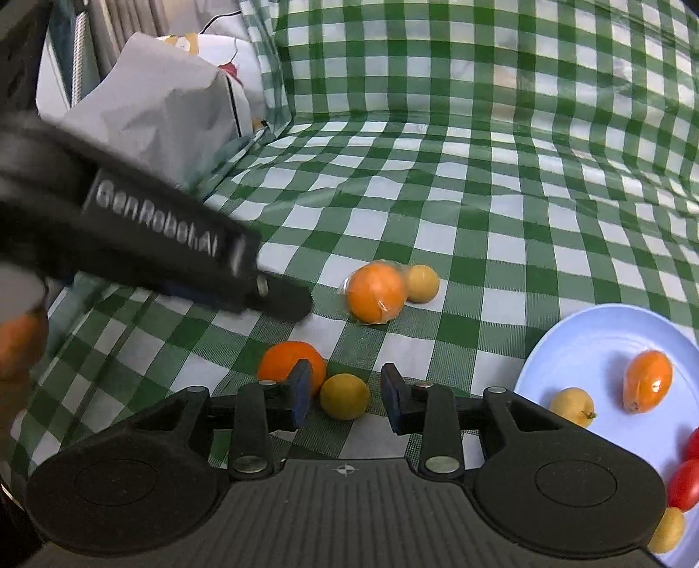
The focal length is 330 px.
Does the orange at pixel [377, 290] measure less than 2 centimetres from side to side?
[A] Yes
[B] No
B

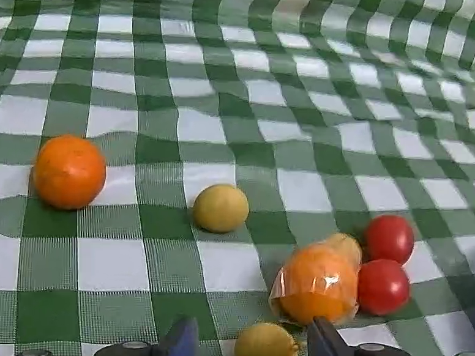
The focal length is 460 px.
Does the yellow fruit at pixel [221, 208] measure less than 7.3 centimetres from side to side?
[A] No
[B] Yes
B

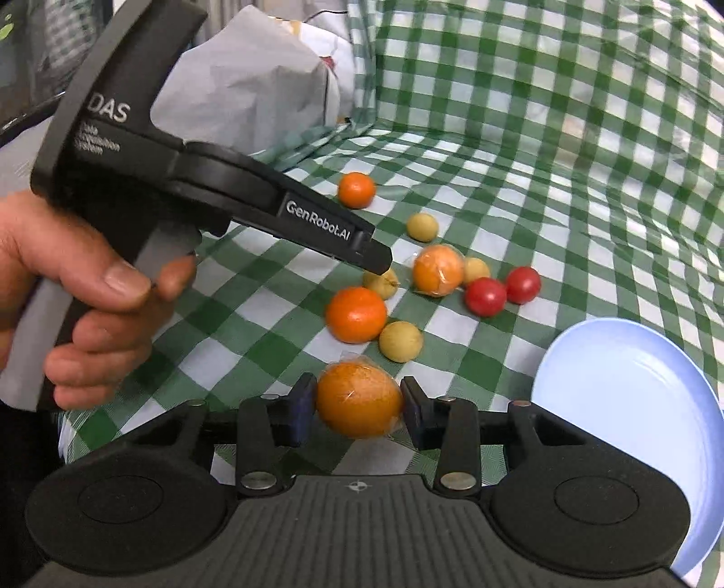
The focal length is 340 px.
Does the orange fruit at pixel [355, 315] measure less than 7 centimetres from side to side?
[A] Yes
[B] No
A

